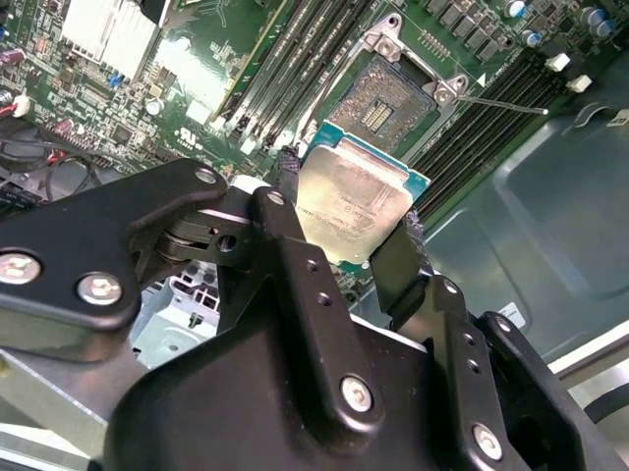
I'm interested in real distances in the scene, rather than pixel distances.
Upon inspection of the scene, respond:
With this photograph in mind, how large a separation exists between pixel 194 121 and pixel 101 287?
0.219 m

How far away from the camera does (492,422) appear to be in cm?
7.2

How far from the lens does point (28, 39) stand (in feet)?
0.764

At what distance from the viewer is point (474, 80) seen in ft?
0.780

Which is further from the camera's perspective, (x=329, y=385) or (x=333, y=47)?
(x=333, y=47)

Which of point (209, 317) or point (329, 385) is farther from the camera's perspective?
point (209, 317)

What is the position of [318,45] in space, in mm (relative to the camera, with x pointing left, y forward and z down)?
(-4, 228, -110)

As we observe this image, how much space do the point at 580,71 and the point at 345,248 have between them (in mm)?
185

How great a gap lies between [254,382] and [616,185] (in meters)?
0.209

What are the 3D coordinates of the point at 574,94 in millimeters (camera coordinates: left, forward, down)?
(-161, 238, -86)

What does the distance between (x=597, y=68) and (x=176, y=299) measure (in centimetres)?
29.5

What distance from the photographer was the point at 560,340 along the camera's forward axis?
17.0 centimetres

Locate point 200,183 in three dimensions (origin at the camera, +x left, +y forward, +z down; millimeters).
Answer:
(29, 100, -13)

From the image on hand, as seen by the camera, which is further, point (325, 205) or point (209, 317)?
point (209, 317)

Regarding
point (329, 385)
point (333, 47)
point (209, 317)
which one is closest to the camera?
point (329, 385)

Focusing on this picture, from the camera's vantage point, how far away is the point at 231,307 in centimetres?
10.0

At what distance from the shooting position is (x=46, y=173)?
0.272 meters

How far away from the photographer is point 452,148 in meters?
0.261

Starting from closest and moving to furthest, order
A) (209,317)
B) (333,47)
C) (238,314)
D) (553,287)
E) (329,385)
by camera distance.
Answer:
(329,385) → (238,314) → (553,287) → (333,47) → (209,317)

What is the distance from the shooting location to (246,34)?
0.228 metres

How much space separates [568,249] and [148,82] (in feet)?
0.849

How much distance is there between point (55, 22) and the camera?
0.745 ft

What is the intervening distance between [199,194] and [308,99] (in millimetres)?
169
